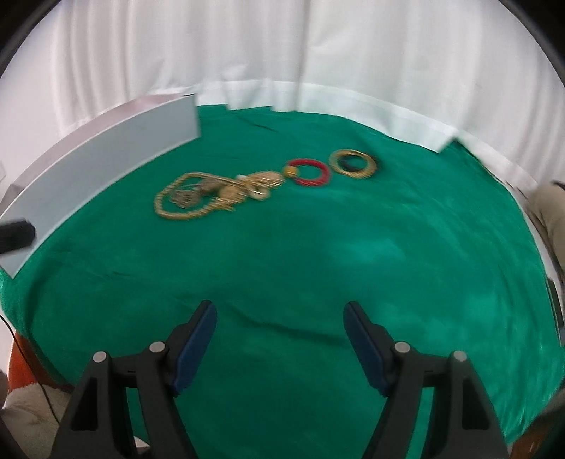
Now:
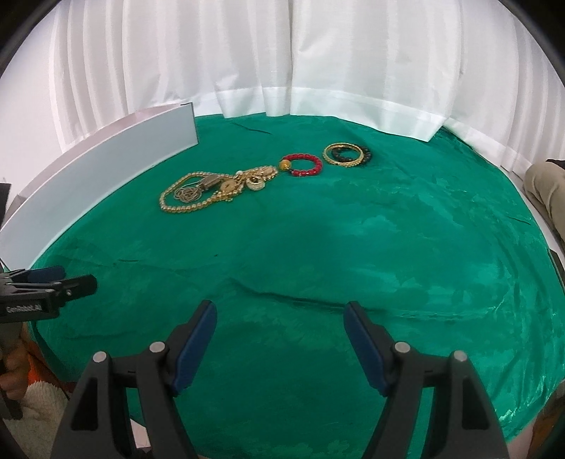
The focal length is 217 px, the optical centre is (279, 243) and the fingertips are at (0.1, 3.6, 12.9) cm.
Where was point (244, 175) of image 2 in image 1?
[247, 180]
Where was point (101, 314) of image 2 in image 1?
[95, 329]
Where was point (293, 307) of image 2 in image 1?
[291, 338]
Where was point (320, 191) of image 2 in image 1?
[326, 205]
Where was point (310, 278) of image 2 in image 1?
[310, 306]
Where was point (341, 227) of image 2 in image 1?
[345, 250]
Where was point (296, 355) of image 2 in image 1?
[292, 386]
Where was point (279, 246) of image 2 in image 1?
[280, 270]
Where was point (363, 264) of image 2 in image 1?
[365, 294]
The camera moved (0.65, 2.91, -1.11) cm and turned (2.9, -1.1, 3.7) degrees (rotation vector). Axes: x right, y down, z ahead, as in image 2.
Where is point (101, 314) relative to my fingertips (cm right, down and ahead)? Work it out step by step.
In image 1: (95, 329)
Lens distortion: too large to triangulate
Depth by eye ≈ 14.1 cm
Right of the camera ≈ -16.5 cm
Down from the camera ≈ 6.6 cm
Offset = (right, down, depth) - fingertips = (-16.5, 6.6, 14.1) - (0.1, 3.6, 12.9) = (-16.6, 3.0, 1.2) cm
Is that point where the fingertips would close? no
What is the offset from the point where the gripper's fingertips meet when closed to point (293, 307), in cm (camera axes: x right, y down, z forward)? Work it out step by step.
In image 1: (291, 338)
Lens distortion: too large to triangulate
Depth by eye ≈ 15.5 cm
Right of the camera ≈ 1.0 cm
Down from the camera ≈ 4.8 cm
Offset = (right, down, depth) - fingertips = (1.0, 4.8, 15.5) - (0.1, 3.6, 12.9) = (0.9, 1.2, 2.6) cm
Is that point where the fingertips would close? no
